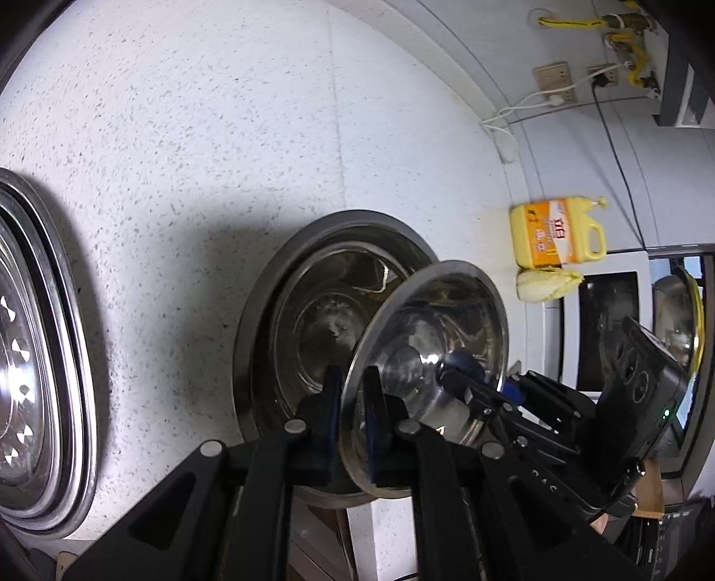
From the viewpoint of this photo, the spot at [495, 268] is 450 millimeters away.
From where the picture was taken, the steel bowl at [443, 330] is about 175 millimeters away.
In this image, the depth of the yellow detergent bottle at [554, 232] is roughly 461 millimeters.
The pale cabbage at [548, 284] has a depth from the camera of 476 millimeters.
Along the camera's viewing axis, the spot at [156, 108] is 113 millimeters out.
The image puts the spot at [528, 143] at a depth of 535 millimeters.
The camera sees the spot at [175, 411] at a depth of 126 millimeters.
